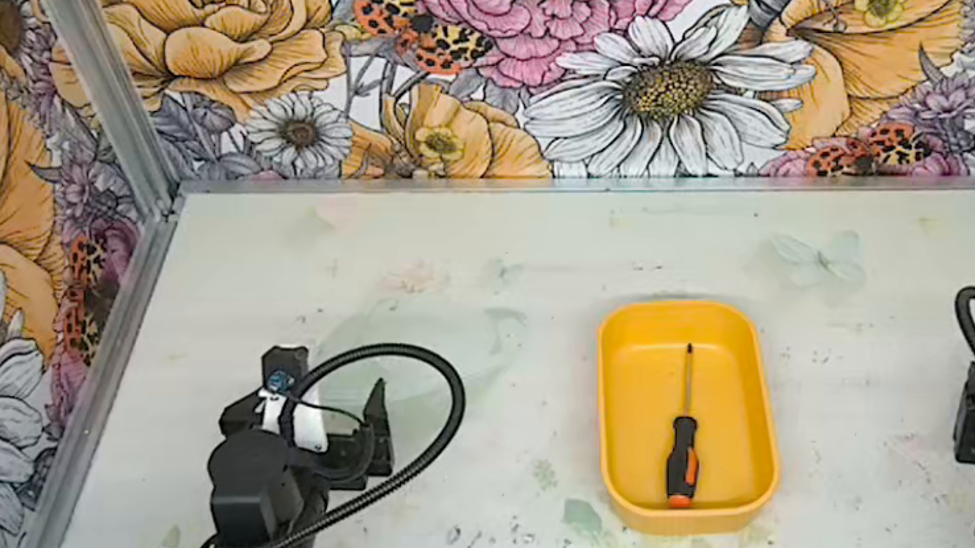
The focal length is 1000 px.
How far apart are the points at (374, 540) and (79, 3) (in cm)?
63.2
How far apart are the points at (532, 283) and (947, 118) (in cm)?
54.1
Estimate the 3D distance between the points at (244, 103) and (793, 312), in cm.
68.5
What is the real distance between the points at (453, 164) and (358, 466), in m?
0.517
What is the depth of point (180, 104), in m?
1.188
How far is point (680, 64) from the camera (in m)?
1.145
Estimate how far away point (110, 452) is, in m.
1.006
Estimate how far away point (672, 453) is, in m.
0.987
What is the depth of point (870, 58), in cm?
114.2
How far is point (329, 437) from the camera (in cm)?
82.8
